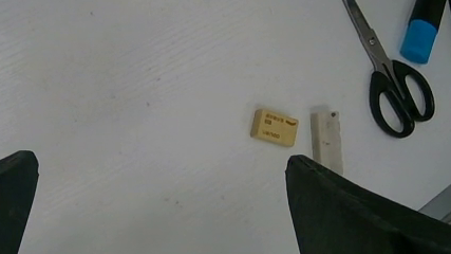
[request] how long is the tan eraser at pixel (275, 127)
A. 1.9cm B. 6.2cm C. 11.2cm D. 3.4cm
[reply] D. 3.4cm
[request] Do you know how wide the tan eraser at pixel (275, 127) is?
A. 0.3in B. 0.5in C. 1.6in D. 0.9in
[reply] D. 0.9in
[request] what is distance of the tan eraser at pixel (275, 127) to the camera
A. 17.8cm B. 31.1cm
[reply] B. 31.1cm
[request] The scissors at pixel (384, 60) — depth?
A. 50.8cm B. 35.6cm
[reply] B. 35.6cm
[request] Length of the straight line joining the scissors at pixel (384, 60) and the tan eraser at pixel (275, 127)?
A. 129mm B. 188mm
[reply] A. 129mm
